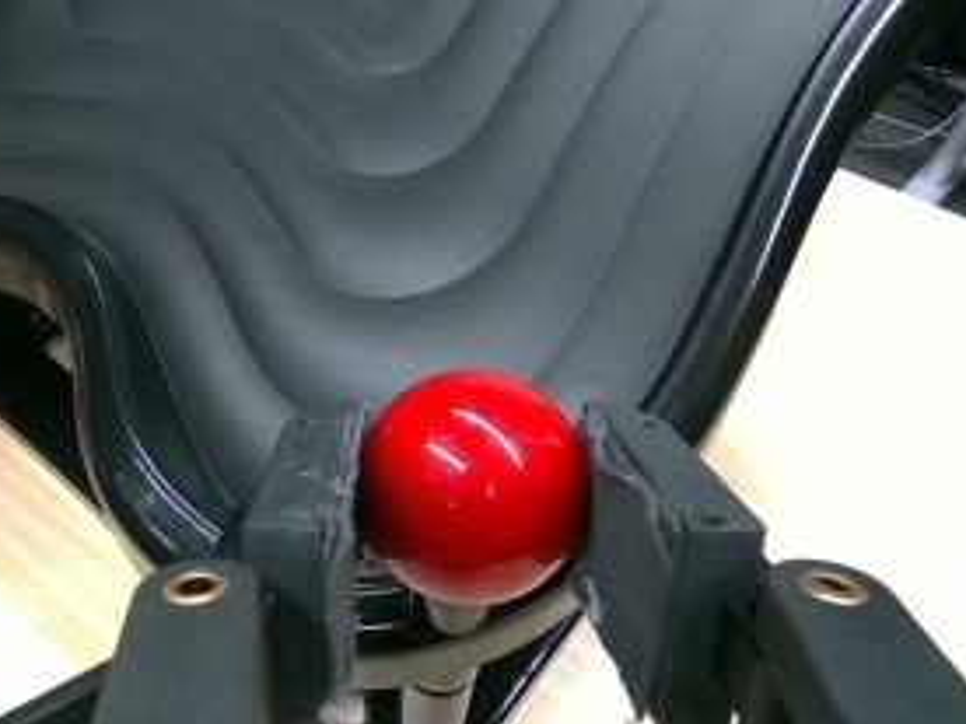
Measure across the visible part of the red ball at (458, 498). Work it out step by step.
Real span ≈ 2.9 cm
Edge pixels: (386, 564), (557, 409)
Span in the image = √((557 - 386)² + (564 - 409)²) = 231 px
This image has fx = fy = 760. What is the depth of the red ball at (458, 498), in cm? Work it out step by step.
Depth = focal length × real span / span in the image = 760 × 2.9 / 231 = 9.5 cm
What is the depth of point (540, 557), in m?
0.092
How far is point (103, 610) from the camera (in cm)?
23.7
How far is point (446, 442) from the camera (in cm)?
9.2
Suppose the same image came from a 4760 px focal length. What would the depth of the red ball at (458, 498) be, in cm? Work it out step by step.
Depth = focal length × real span / span in the image = 4760 × 2.9 / 231 = 59.8 cm
